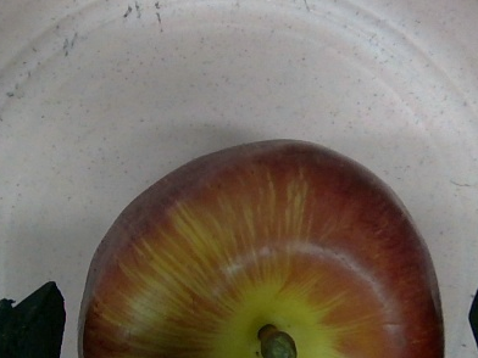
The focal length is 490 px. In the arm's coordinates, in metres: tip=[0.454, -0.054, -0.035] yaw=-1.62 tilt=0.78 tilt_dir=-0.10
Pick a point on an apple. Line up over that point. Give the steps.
Apple: pixel (261, 326)
Where the gripper would land: (265, 300)
Gap right in the picture ≈ -0.004 m
Gap up in the picture ≈ -0.006 m
Picture right, in the arm's axes = (cos(yaw), sin(yaw)) = (cos(-1.62), sin(-1.62)) = (-0.049, -0.999)
Picture up, in the arm's axes = (-sin(yaw), cos(yaw)) = (0.999, -0.049)
Move = gap right × picture right + gap up × picture up = -0.004 × (-0.049, -0.999) + (-0.006) × (0.999, -0.049) = (-0.006, 0.004) m
Target = tip + move = (0.454, -0.054) + (-0.006, 0.004) = (0.448, -0.050) m
Length of the move = √((-0.006)² + 0.004²) = 0.007 m
Lined up to begin with (within 0.02 m)? 0.007 < 0.02, so yes
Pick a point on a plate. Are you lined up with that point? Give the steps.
Plate: pixel (193, 46)
Where the gripper would land: (265, 300)
Gap right in the picture ≈ -0.017 m
Gap up in the picture ≈ 0.083 m
Picture right, in the arm's axes = (cos(yaw), sin(yaw)) = (cos(-1.62), sin(-1.62)) = (-0.049, -0.999)
Picture up, in the arm's axes = (-sin(yaw), cos(yaw)) = (0.999, -0.049)
Move = gap right × picture right + gap up × picture up = -0.017 × (-0.049, -0.999) + 0.083 × (0.999, -0.049) = (0.084, 0.013) m
Target = tip + move = (0.454, -0.054) + (0.084, 0.013) = (0.538, -0.041) m
Length of the move = √(0.084² + 0.013²) = 0.085 m
Lined up (within 0.02 m)? 0.085 ≥ 0.02, so no
